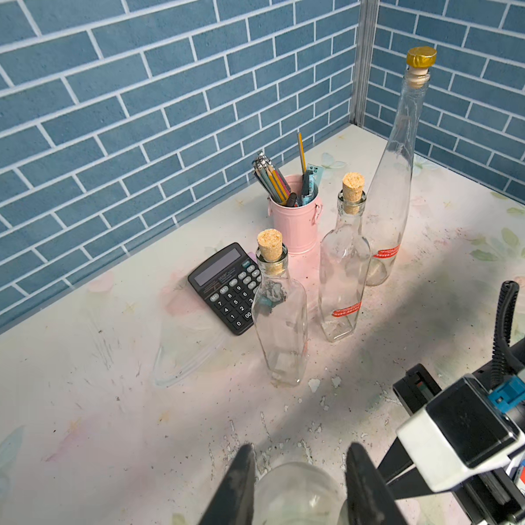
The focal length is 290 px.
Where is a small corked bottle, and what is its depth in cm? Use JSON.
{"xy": [279, 305], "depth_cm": 31.3}
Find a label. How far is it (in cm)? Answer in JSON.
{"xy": [352, 309], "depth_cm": 44.0}
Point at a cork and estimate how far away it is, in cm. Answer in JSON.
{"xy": [271, 239], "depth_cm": 26.5}
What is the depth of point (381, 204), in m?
0.43
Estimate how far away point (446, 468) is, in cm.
14.2
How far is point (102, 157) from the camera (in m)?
0.52
